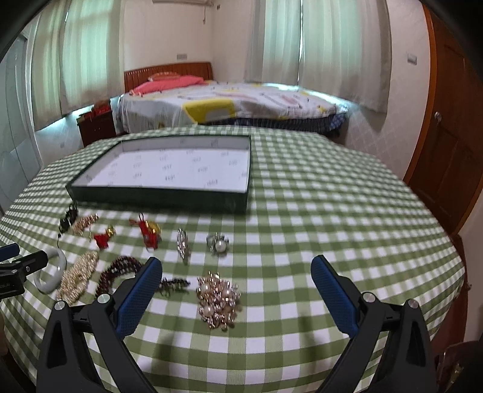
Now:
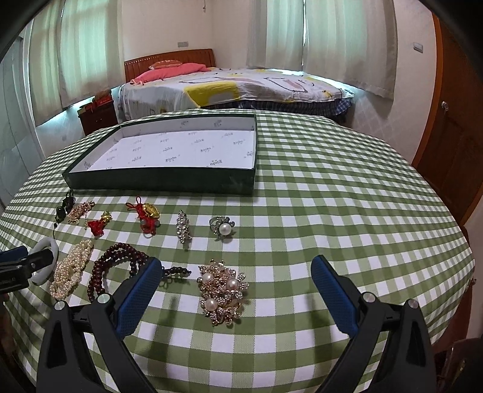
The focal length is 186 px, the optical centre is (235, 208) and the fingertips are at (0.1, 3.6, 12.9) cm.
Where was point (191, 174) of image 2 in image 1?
[190, 194]
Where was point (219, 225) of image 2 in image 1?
[215, 242]
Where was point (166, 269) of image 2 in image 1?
[168, 280]
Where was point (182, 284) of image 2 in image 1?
[182, 293]
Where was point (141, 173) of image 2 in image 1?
[143, 191]
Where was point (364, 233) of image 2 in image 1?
[348, 248]
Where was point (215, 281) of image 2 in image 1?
[212, 291]
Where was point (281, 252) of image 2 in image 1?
[270, 266]
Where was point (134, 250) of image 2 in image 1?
[138, 263]
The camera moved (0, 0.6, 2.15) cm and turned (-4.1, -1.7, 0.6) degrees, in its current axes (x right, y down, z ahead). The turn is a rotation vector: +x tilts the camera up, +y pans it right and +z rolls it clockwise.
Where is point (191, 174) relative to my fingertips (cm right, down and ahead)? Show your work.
Same point in image 1: (190, 194)
Lens distortion: small
With the camera's turn undone = (190, 194) rotated by (4.1, 1.7, -0.6) degrees = (195, 181)
Parallax in y = 181 - 174 = 7 px, too small to triangulate
Estimated depth ≈ 19.7 cm
Right of the camera ≈ -4.8 cm
Down from the camera ≈ -3.7 cm
Offset = (right, down, depth) - fingertips = (-4.8, -3.7, 19.7) - (0.1, 3.6, 12.9) = (-4.9, -7.3, 6.8) cm
Would the fingertips close on that exact spot? no
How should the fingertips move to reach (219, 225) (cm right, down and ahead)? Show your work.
Same point in image 1: (215, 242)
Lens distortion: small
With the camera's turn undone = (215, 242) rotated by (4.1, 1.7, -0.6) degrees = (221, 229)
Parallax in y = 229 - 225 = 4 px, too small to triangulate
Estimated depth ≈ 16.5 cm
Right of the camera = (x - centre x) · depth / focal length = (219 - 235) · 16.5 / 186 = -1.4 cm
Down from the camera = (y - centre y) · depth / focal length = (225 - 208) · 16.5 / 186 = 1.5 cm
Offset = (right, down, depth) - fingertips = (-1.4, 1.5, 16.5) - (0.1, 3.6, 12.9) = (-1.5, -2.1, 3.6) cm
Would the fingertips close on that exact spot? no
